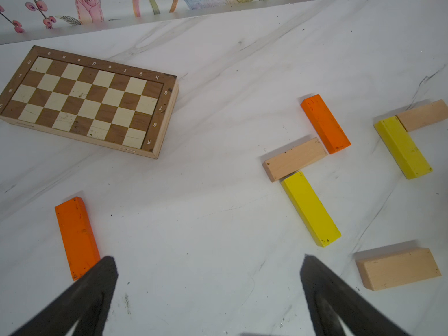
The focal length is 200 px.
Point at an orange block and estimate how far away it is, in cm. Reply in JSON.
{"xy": [332, 136], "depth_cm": 28.7}
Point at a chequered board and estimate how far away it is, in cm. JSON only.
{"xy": [97, 99], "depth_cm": 28.1}
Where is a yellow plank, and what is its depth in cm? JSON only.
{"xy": [325, 232], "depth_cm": 24.5}
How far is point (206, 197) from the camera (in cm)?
27.0
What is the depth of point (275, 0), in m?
0.423
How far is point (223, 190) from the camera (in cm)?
27.3
